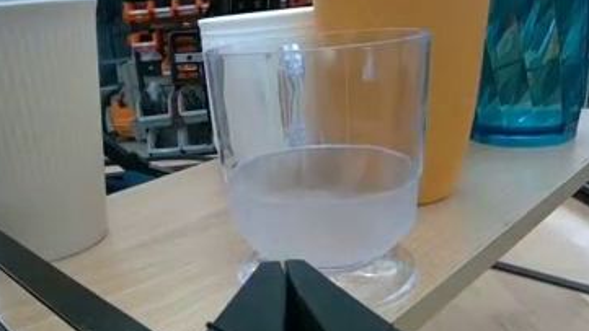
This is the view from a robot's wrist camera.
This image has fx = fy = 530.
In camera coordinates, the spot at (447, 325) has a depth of 413 mm.
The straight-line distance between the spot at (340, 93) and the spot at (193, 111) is 2378 mm.
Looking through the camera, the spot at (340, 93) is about 168 mm away.
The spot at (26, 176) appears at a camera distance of 206 mm.
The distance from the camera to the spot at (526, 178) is 296 mm.
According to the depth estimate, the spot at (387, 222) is 186 mm from the camera.
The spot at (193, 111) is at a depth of 2482 mm.
